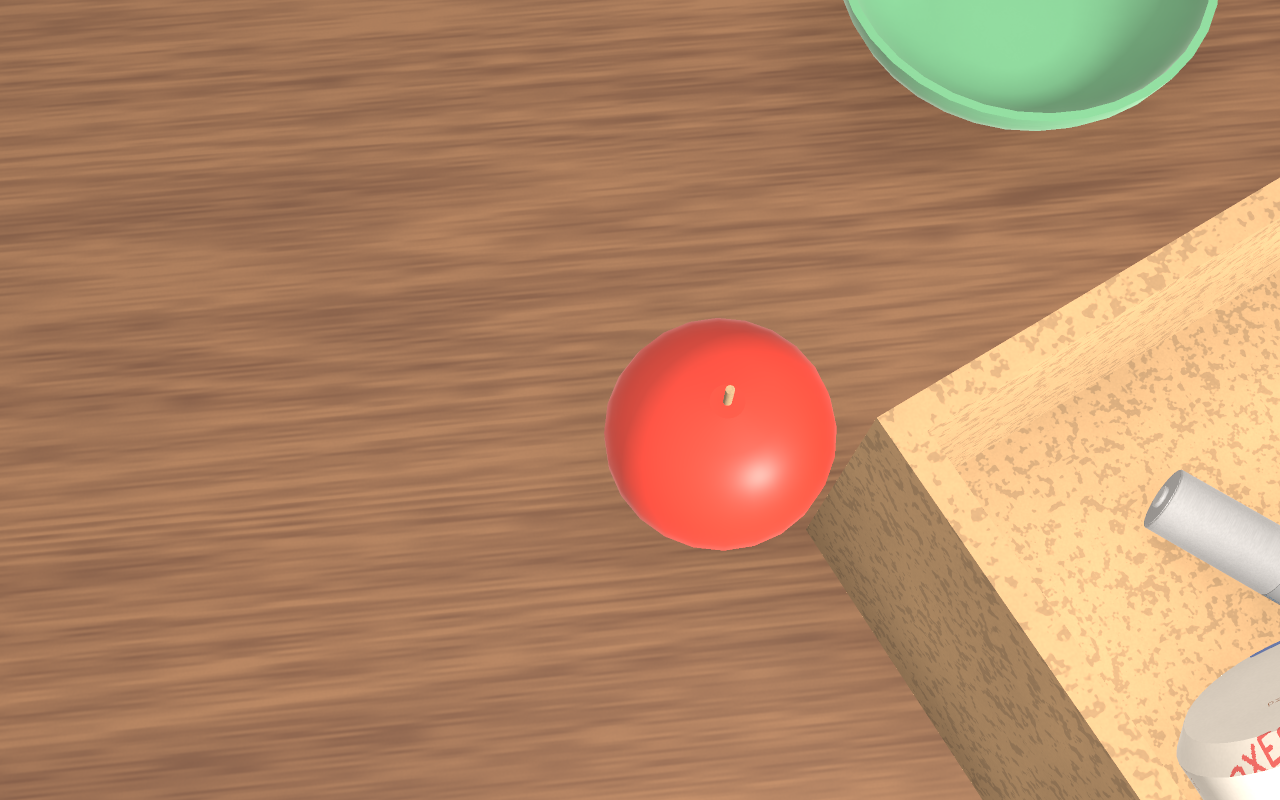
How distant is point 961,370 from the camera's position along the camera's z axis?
0.948 ft

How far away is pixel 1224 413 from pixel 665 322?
0.184 metres

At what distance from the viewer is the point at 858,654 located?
15.25 inches

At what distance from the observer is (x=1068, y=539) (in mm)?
396

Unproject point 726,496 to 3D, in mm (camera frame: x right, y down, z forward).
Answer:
(24, 26, 346)

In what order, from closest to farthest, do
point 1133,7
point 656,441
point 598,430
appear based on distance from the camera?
point 656,441 → point 598,430 → point 1133,7

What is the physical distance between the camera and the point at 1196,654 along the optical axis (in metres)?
0.385

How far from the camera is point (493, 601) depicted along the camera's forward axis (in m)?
0.392

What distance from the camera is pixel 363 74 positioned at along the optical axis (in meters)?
0.449

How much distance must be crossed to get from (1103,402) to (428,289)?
225 millimetres

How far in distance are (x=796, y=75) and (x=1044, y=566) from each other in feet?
0.626

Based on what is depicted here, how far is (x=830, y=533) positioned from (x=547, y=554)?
89mm

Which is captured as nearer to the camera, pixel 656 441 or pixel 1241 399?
pixel 656 441

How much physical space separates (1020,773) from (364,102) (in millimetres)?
305

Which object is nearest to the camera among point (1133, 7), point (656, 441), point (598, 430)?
point (656, 441)

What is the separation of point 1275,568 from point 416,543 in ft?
0.853

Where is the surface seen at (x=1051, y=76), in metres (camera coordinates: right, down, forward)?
(0.146, -0.115, 0.447)

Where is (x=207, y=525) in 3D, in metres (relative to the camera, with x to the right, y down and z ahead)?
(-0.137, 0.040, 0.398)

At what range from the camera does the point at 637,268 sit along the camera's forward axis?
0.427 metres

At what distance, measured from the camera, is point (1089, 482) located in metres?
0.402

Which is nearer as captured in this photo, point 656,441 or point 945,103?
point 656,441

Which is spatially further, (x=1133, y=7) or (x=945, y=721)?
(x=1133, y=7)

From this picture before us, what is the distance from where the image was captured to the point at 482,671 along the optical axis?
0.385m
